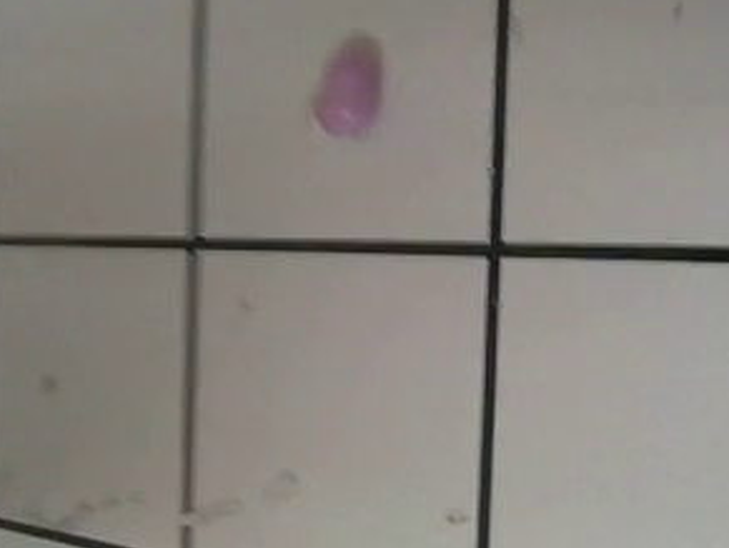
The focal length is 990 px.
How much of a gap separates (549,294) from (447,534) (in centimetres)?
6.9

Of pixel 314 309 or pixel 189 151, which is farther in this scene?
pixel 189 151

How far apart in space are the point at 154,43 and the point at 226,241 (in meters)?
0.07

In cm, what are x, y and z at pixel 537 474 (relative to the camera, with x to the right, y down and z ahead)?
(4.3, 5.0, 24.6)

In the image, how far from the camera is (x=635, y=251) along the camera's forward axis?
23.4 cm

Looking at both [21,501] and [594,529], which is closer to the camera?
[594,529]

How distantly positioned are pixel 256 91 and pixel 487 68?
0.07m

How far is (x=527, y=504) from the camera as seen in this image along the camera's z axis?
247mm

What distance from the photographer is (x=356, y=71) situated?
27.0 cm

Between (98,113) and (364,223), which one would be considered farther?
(98,113)

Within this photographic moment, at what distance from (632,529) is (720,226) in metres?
0.07

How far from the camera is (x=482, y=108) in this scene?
25.6 cm

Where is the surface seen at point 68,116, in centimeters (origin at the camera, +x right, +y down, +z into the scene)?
(-9.8, -5.2, 33.3)

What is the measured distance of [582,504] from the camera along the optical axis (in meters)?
0.24

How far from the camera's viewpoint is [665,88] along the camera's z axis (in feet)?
0.76

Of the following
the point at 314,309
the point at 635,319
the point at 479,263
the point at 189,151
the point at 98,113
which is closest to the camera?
the point at 635,319

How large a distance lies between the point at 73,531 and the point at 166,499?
4.4 centimetres

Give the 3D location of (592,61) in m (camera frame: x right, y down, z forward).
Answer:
(0.055, -0.051, 0.241)

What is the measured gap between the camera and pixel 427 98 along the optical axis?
0.26 m

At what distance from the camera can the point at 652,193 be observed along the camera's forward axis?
233 mm

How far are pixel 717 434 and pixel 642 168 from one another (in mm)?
64

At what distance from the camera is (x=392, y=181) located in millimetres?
269

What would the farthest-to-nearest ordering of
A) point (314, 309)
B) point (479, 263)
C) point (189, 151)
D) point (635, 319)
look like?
point (189, 151)
point (314, 309)
point (479, 263)
point (635, 319)
